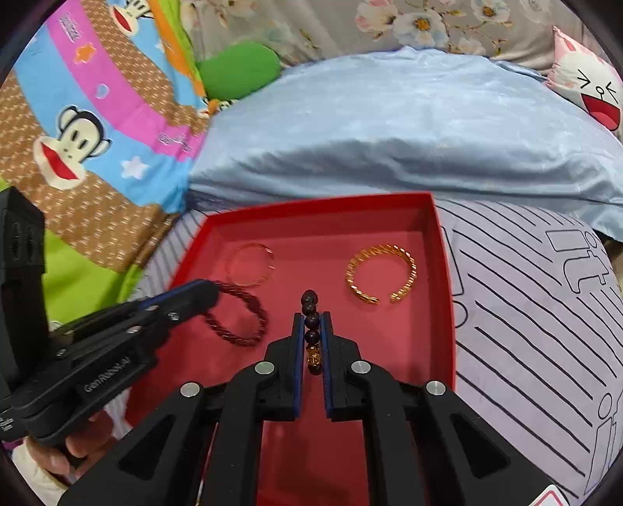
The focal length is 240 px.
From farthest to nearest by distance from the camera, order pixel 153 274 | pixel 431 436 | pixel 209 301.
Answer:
pixel 153 274 > pixel 209 301 > pixel 431 436

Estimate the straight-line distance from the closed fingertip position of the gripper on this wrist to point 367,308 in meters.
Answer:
0.073

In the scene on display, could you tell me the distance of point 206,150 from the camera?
44.1 centimetres

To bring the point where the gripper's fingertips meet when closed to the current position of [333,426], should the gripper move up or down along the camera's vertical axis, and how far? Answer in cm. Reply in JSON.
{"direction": "down", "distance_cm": 7.8}

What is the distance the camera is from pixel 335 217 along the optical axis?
8.85 inches

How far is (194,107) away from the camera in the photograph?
21.56 inches

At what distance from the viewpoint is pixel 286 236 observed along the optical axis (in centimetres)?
25.9

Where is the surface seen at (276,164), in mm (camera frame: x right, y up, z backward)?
(-57, 151, -351)

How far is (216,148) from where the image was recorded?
0.423 metres

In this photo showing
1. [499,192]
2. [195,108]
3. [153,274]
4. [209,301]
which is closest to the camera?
[209,301]

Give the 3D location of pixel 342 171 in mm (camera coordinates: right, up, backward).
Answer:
(44, 132, -332)

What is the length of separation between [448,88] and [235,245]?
0.539 m

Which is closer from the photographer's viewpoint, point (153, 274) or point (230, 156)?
point (153, 274)

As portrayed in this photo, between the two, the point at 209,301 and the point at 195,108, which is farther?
the point at 195,108

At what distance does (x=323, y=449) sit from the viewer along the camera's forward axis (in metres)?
0.130

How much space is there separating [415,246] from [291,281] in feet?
0.397

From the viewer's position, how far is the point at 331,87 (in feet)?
1.630

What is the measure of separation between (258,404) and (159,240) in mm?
417

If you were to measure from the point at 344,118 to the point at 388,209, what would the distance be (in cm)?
23.7

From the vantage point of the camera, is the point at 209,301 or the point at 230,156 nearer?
the point at 209,301

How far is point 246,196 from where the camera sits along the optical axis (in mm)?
413

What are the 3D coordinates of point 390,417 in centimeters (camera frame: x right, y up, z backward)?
(2.2, -4.4, -5.5)

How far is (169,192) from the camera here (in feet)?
1.262

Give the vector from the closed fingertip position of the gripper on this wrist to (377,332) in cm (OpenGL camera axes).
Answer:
(4.8, -1.8, -4.5)

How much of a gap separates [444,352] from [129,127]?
68.1 centimetres

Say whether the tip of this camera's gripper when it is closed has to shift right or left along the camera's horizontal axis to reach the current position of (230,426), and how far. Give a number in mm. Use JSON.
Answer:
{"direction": "left", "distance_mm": 24}

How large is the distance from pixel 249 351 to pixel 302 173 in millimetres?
269
